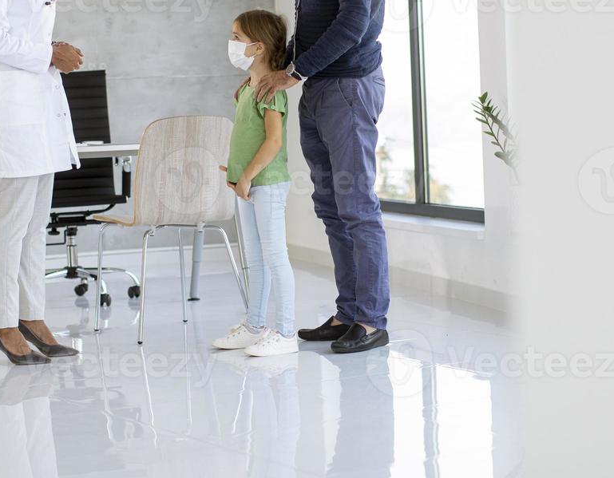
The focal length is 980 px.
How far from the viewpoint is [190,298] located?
456cm

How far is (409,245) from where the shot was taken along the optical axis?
472 cm

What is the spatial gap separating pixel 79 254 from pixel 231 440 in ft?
13.1

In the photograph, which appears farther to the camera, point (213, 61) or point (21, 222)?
point (213, 61)

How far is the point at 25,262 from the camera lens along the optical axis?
10.3ft

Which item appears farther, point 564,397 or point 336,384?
point 336,384

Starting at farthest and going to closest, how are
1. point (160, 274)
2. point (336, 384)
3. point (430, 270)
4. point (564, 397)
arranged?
1. point (160, 274)
2. point (430, 270)
3. point (336, 384)
4. point (564, 397)

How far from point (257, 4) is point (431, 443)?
4.58 meters

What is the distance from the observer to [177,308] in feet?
14.2

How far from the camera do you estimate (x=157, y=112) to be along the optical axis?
6071 millimetres

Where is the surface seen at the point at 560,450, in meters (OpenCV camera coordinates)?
(0.11, 0.09, 0.43)

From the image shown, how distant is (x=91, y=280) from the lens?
5.27 m

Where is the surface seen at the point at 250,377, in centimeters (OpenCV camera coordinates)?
(-16, 40, 286)

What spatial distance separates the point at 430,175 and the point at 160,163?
1.77m

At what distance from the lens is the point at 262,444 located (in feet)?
7.12

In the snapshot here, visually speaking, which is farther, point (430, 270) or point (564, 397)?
point (430, 270)

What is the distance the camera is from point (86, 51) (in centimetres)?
591

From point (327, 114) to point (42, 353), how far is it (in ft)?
4.04

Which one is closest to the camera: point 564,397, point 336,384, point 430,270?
point 564,397

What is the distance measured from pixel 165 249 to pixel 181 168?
2593 mm

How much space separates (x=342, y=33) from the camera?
2889 millimetres

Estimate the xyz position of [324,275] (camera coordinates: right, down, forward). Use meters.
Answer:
(0.09, 0.20, 5.27)

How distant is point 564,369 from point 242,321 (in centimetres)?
319
